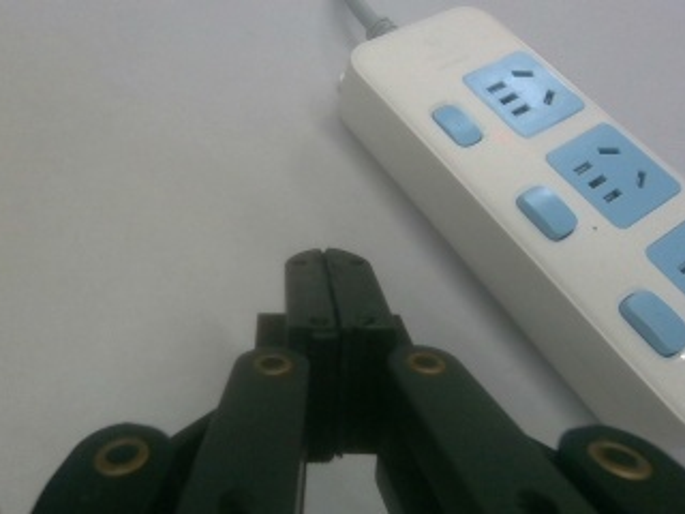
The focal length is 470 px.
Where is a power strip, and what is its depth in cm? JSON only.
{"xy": [594, 240], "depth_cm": 14.2}
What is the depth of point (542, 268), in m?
0.137
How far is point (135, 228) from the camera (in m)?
0.167
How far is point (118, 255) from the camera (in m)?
0.162
